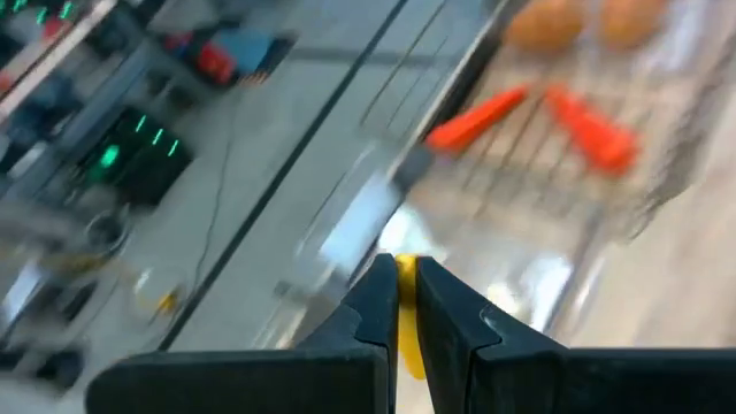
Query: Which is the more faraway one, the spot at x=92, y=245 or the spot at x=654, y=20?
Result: The spot at x=92, y=245.
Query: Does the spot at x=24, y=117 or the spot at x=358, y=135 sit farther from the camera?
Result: The spot at x=24, y=117.
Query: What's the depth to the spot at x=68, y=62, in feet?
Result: 7.4 feet.
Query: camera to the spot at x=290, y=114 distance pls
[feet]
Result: 7.2 feet.
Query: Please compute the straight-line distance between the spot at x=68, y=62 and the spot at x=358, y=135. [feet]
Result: 6.3 feet.
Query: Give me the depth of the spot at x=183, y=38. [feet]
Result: 9.2 feet.
